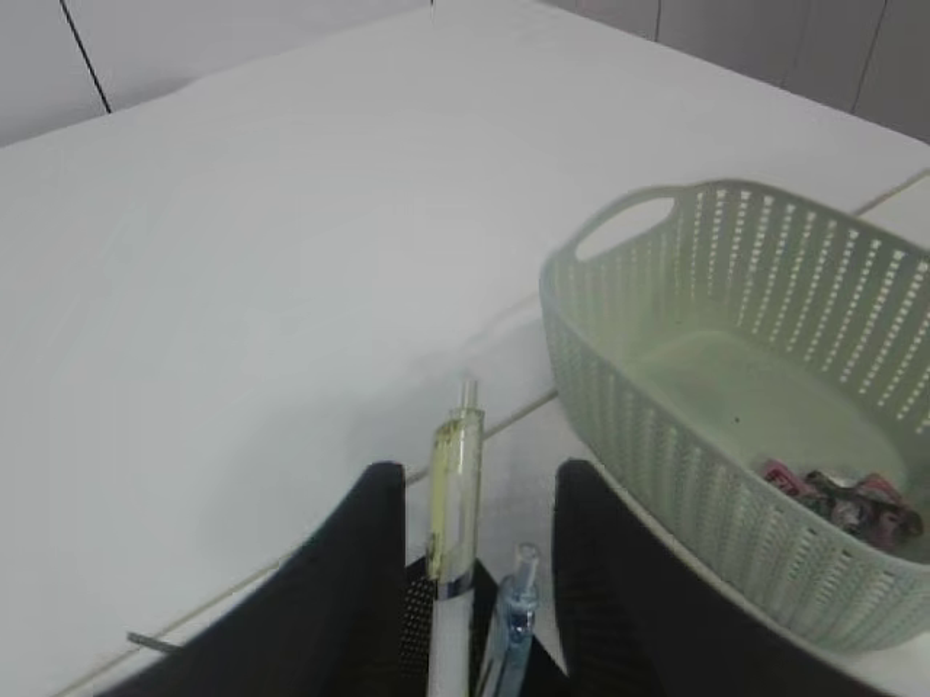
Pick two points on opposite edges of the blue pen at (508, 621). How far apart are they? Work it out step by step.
Actual size ≈ 1.2 cm
Edges: (491, 618), (534, 627)
Size in pixels = √((534 - 491)² + (627 - 618)²) = 44 px
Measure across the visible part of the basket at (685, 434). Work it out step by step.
Actual size ≈ 20.8 cm
Edges: (735, 180), (735, 591)
Size in pixels = 591 - 180 = 411 px
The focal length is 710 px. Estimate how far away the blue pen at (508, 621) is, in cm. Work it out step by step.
Depth = focal length × actual size / size in pixels = 710 × 1.2 / 44 = 19.4 cm
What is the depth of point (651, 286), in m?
0.401
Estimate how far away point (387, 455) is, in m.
0.377
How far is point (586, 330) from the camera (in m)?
0.386
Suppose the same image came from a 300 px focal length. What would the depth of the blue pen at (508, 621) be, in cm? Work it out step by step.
Depth = focal length × actual size / size in pixels = 300 × 1.2 / 44 = 8.2 cm
